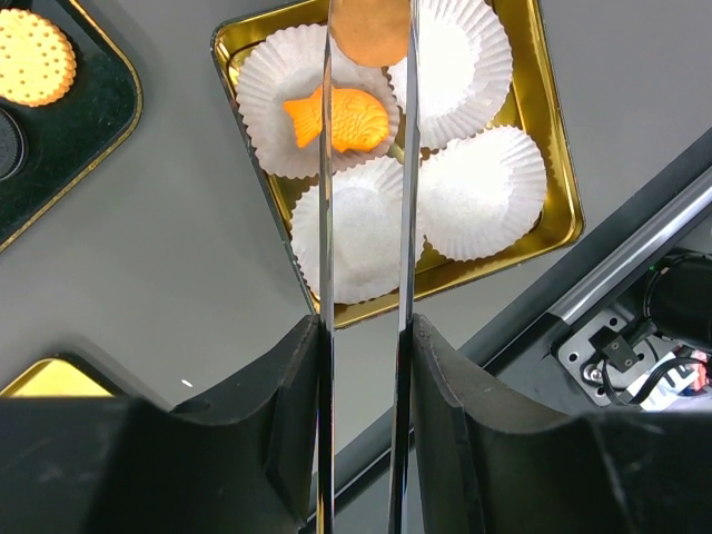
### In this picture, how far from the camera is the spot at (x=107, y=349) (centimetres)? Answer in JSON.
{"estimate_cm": 28.7}

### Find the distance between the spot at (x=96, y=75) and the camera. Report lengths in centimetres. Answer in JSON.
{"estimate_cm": 24.7}

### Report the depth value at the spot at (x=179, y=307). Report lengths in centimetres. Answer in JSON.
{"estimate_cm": 28.7}

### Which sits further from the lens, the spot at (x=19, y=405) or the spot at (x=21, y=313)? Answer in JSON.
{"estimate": "spot at (x=21, y=313)"}

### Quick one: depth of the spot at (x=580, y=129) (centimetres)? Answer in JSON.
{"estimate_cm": 29.9}

